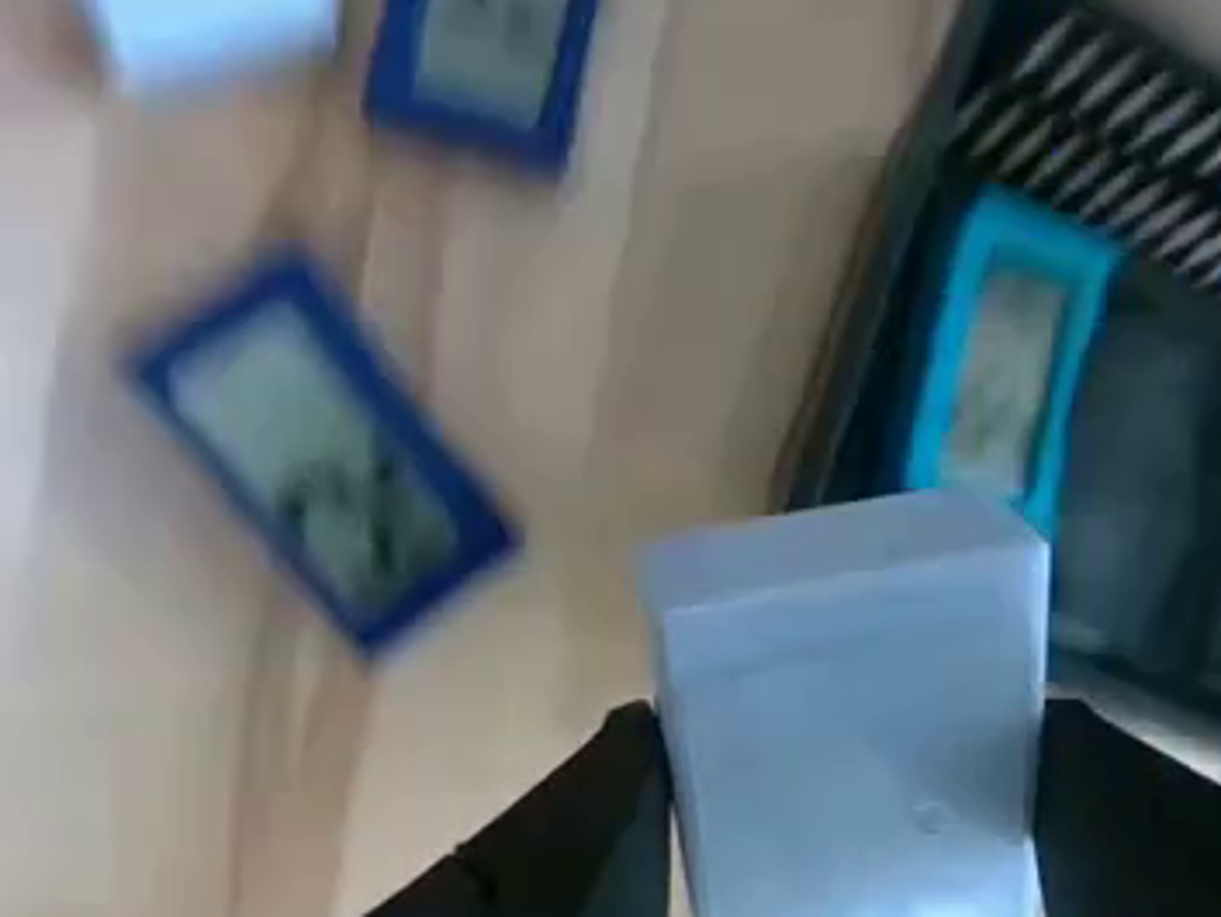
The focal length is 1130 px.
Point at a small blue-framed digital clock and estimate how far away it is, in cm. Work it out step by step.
Location: (271, 389)
Endpoints: (211, 306), (437, 604)
Span in the image = √((437 − 211)² + (604 − 306)²) = 374 px
True span ≈ 5.9 cm
Distance = focal length × true span / span in the image = 1130 × 5.9 / 374 = 17.8 cm
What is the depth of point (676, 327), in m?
0.216
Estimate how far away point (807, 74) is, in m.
0.222
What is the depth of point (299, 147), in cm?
19.1
